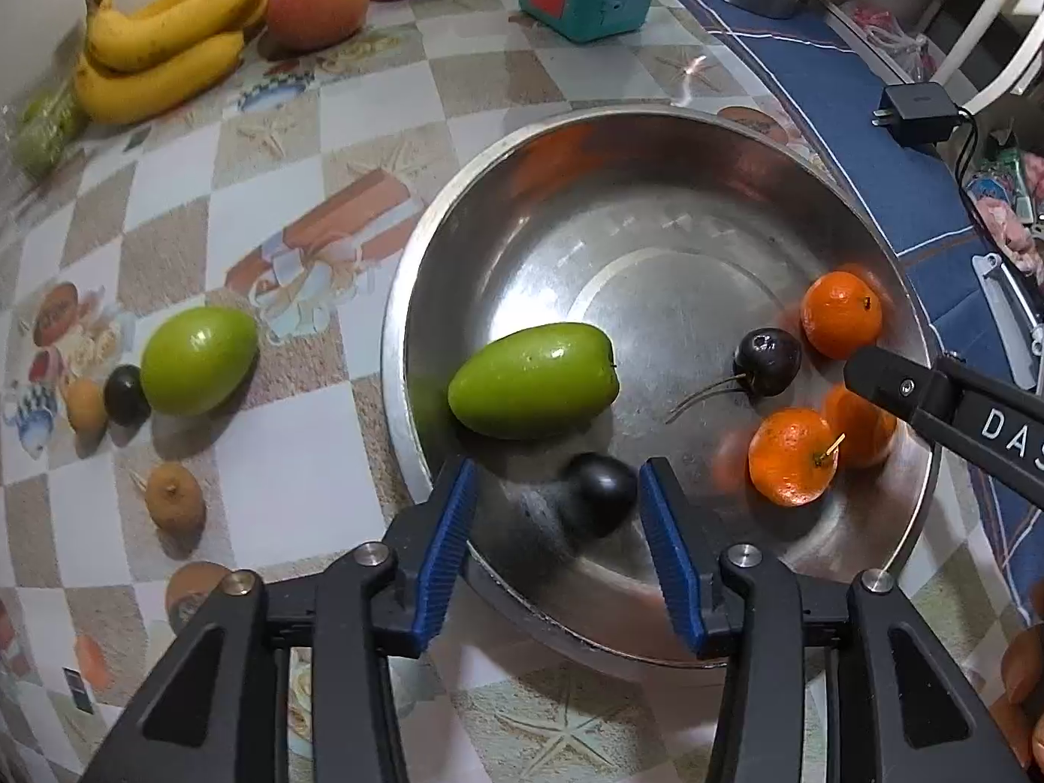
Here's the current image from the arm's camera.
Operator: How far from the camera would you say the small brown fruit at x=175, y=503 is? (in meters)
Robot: 0.119 m
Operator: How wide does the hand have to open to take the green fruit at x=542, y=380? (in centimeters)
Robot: 3.5 cm
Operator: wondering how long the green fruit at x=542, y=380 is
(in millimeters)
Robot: 53 mm
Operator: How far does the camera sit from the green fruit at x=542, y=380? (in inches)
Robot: 5.5 in
